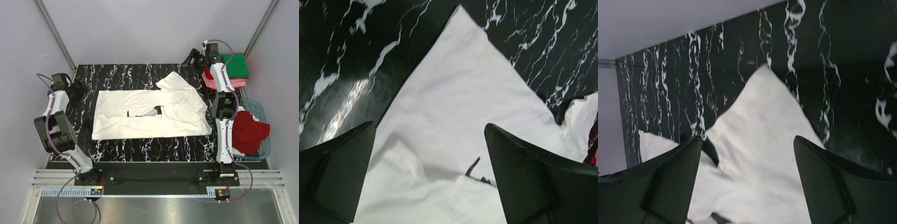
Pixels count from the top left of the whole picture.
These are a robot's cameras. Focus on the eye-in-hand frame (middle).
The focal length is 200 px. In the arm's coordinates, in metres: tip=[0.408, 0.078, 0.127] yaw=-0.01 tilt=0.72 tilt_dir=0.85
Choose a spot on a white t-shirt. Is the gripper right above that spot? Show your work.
White t-shirt: at (463, 78)
Spot straight below the gripper: (385, 90)
Offset right in the image ≈ 0.112 m
Offset up in the image ≈ 0.003 m
Image right, in the arm's axes = (cos(yaw), sin(yaw)) = (cos(-0.01), sin(-0.01)) = (1.000, -0.010)
Image up, in the arm's axes = (-sin(yaw), cos(yaw)) = (0.010, 1.000)
Move = offset right × image right + offset up × image up = 0.112 × (1.000, -0.010) + 0.003 × (0.010, 1.000) = (0.112, 0.002) m
Target = tip + move = (0.408, 0.078) + (0.112, 0.002) = (0.520, 0.080) m
Distance to move = √(0.112² + 0.002²) = 0.112 m
Lined up (within 0.02 m)? 0.112 ≥ 0.02, so no
